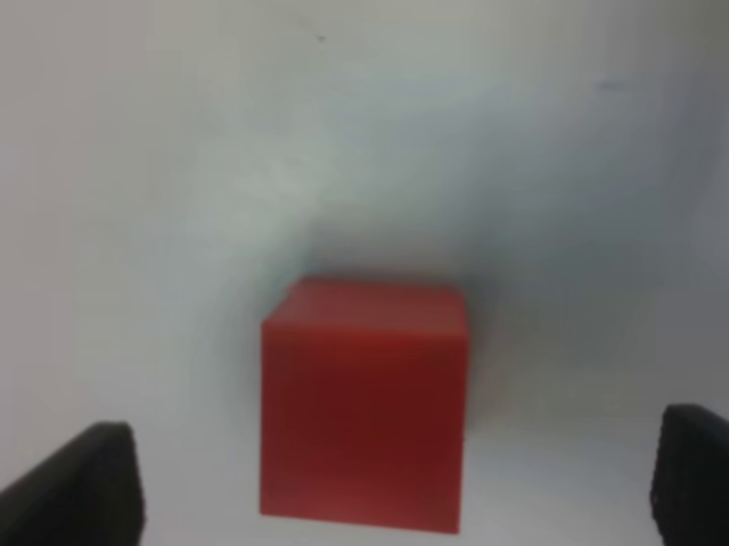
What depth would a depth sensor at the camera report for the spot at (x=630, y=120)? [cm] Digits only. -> 14
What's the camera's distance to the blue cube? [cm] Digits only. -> not in view
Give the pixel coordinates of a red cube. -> (x=366, y=398)
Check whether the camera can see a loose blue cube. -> no
